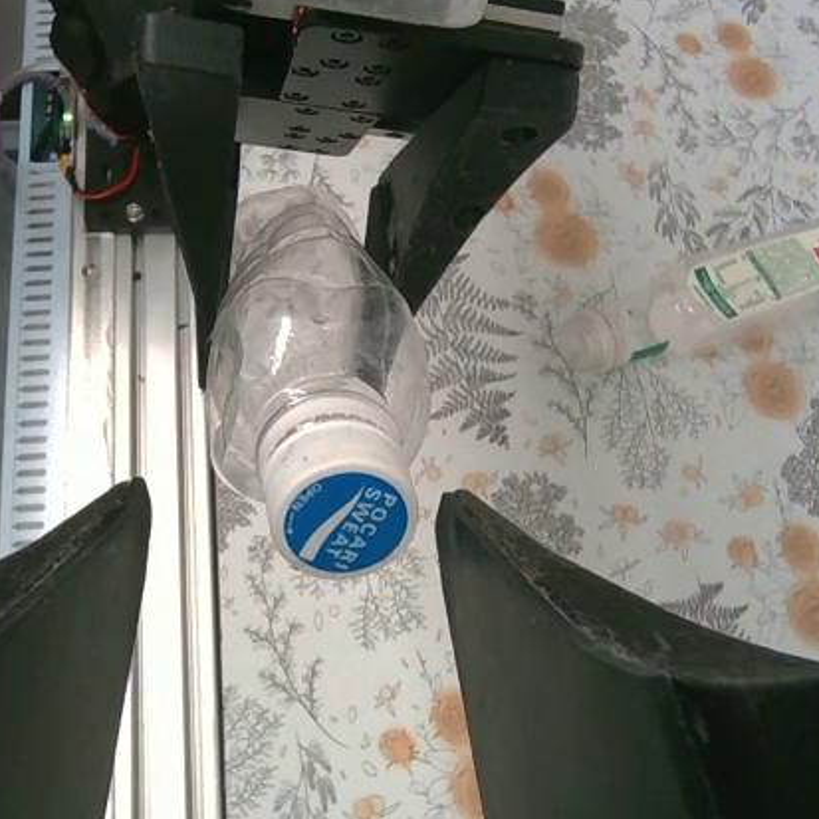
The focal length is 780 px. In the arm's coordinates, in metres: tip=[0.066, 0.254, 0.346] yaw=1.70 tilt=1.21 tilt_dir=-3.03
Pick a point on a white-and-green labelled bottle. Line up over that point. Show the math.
White-and-green labelled bottle: pixel (750, 284)
Where the gripper would land: (292, 503)
Gap right in the image ≈ 0.295 m
Gap up in the image ≈ 0.200 m
Image right, in the arm's axes = (cos(yaw), sin(yaw)) = (cos(1.70), sin(1.70)) = (-0.129, 0.992)
Image up, in the arm's axes = (-sin(yaw), cos(yaw)) = (-0.992, -0.129)
Move = gap right * image right + gap up * image up = 0.295 * (-0.129, 0.992) + 0.200 * (-0.992, -0.129) = (-0.236, 0.267) m
New position = tip + move = (0.066, 0.254) + (-0.236, 0.267) = (-0.170, 0.521) m
Length of the move = sqrt((-0.236)^2 + 0.267^2) = 0.356 m
Lined up to begin with (within 0.02 m)? 0.356 >= 0.02, so no
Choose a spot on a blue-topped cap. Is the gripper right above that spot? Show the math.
Blue-topped cap: pixel (342, 516)
Where the gripper would land: (292, 503)
Gap right in the image ≈ 0.010 m
Gap up in the image ≈ -0.002 m
Image right, in the arm's axes = (cos(yaw), sin(yaw)) = (cos(1.70), sin(1.70)) = (-0.129, 0.992)
Image up, in the arm's axes = (-sin(yaw), cos(yaw)) = (-0.992, -0.129)
Move = gap right * image right + gap up * image up = 0.010 * (-0.129, 0.992) + (-0.002) * (-0.992, -0.129) = (0.001, 0.010) m
New position = tip + move = (0.066, 0.254) + (0.001, 0.010) = (0.067, 0.264) m
Length of the move = sqrt(0.001^2 + 0.010^2) = 0.010 m
Lined up (within 0.02 m)? 0.010 < 0.02, so yes
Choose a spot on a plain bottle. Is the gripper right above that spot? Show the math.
Plain bottle: pixel (308, 357)
Where the gripper would land: (292, 503)
Gap right in the image ≈ 0.004 m
Gap up in the image ≈ 0.037 m
Image right, in the arm's axes = (cos(yaw), sin(yaw)) = (cos(1.70), sin(1.70)) = (-0.129, 0.992)
Image up, in the arm's axes = (-sin(yaw), cos(yaw)) = (-0.992, -0.129)
Move = gap right * image right + gap up * image up = 0.004 * (-0.129, 0.992) + 0.037 * (-0.992, -0.129) = (-0.037, -0.001) m
New position = tip + move = (0.066, 0.254) + (-0.037, -0.001) = (0.029, 0.253) m
Length of the move = sqrt((-0.037)^2 + (-0.001)^2) = 0.037 m
Lined up (within 0.02 m)? 0.037 >= 0.02, so no
